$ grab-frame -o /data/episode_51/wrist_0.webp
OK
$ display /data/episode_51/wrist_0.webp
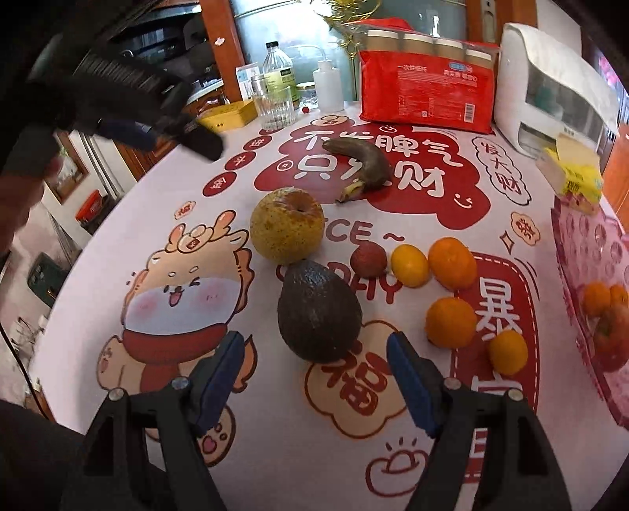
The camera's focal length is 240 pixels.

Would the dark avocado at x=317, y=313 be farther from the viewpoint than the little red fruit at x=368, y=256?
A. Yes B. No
B

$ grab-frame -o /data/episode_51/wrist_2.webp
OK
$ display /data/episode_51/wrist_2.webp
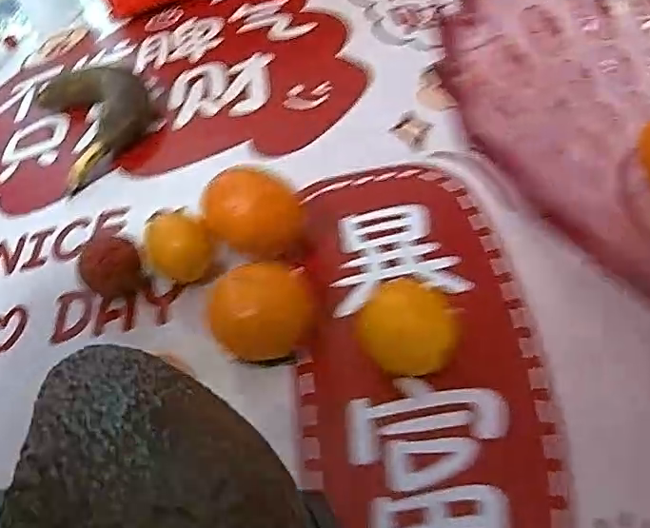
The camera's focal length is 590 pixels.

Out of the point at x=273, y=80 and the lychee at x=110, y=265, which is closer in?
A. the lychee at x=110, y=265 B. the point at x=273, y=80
A

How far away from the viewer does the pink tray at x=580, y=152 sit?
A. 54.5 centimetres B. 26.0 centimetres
B

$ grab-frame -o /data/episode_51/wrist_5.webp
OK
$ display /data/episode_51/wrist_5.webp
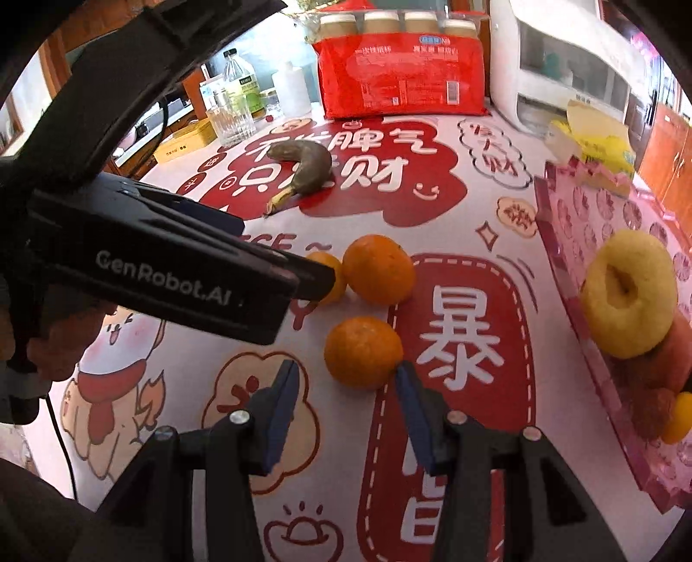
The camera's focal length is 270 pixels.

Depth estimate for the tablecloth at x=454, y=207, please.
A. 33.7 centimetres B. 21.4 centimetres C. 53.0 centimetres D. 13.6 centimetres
B

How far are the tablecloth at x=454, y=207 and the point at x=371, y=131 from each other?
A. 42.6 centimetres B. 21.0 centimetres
B

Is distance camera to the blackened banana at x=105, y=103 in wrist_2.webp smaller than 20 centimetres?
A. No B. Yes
A

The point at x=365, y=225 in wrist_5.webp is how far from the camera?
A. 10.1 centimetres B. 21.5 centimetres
B

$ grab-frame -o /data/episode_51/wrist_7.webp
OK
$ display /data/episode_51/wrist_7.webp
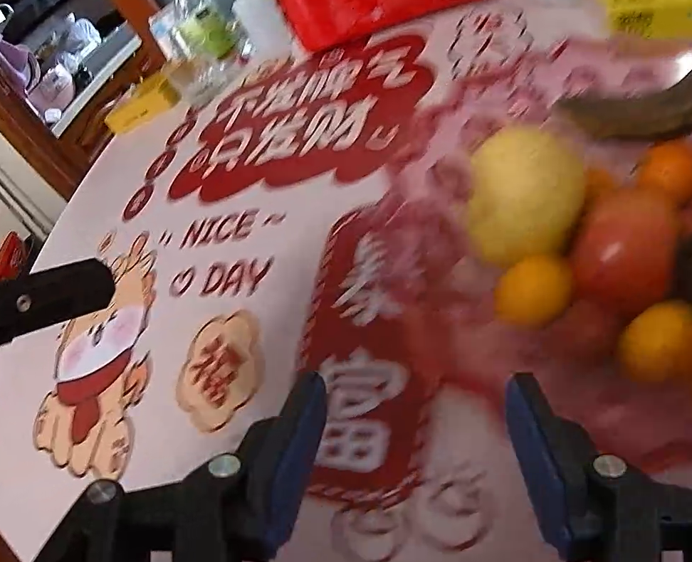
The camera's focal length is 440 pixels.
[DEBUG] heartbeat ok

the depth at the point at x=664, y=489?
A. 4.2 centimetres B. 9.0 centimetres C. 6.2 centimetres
C

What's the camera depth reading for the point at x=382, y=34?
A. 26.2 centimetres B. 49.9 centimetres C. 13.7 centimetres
B

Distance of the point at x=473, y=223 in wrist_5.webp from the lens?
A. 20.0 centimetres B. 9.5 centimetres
A

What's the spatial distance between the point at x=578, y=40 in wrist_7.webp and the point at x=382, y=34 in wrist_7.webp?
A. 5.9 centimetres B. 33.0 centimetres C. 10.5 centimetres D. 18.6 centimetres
B

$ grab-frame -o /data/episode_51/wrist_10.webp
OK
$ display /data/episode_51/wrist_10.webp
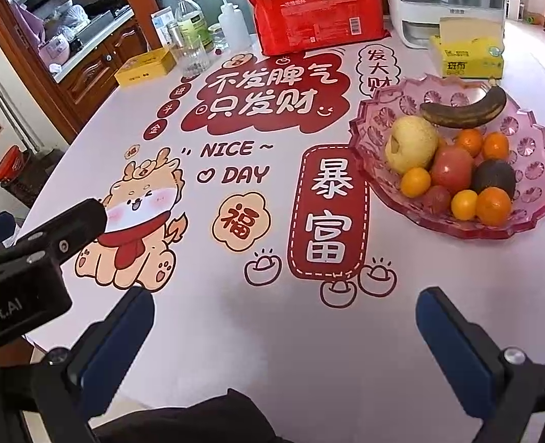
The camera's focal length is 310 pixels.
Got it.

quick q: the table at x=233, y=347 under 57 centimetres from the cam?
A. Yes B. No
A

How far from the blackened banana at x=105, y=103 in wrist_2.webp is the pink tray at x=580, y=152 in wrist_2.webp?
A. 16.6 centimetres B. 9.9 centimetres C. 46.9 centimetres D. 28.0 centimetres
D

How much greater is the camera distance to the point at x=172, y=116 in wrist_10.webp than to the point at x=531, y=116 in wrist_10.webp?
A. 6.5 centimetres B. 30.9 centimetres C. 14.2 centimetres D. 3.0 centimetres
B

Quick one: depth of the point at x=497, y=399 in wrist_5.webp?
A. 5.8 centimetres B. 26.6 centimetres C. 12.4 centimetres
C

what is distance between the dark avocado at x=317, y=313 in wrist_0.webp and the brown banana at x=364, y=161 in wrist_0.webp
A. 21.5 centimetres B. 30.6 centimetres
A

